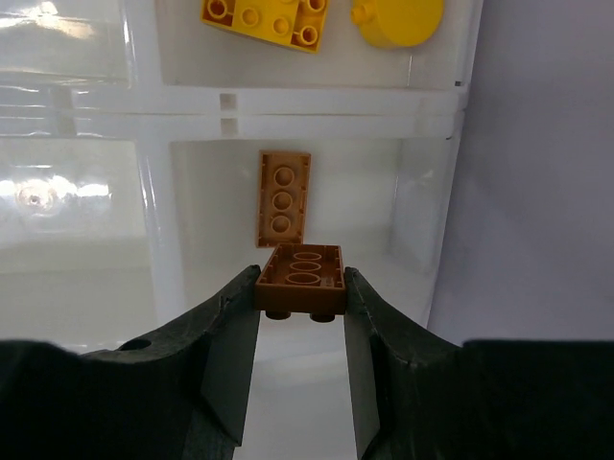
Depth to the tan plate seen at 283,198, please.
0.249 metres.
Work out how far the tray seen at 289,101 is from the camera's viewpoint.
0.161 metres.
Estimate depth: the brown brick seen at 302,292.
0.129 metres.
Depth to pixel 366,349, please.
0.079 metres.
